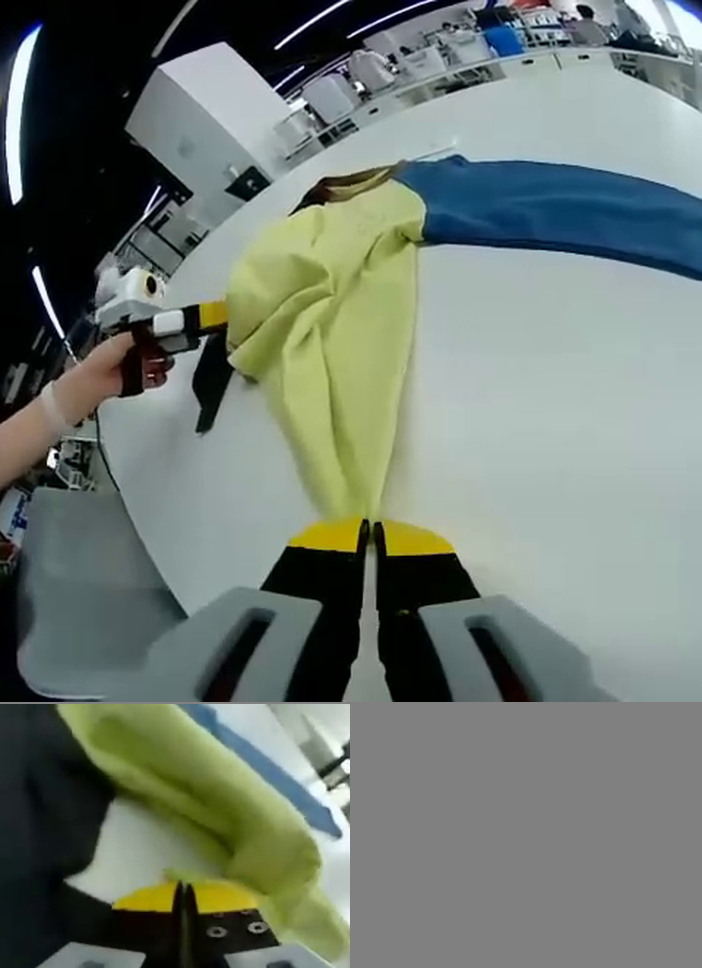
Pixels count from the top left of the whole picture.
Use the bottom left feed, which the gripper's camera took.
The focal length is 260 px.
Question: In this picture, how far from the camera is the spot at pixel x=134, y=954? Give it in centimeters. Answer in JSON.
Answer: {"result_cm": 7.3}

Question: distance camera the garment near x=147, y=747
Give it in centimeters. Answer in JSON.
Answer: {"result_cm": 15.4}

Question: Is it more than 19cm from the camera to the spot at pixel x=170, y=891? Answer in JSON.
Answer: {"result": false}

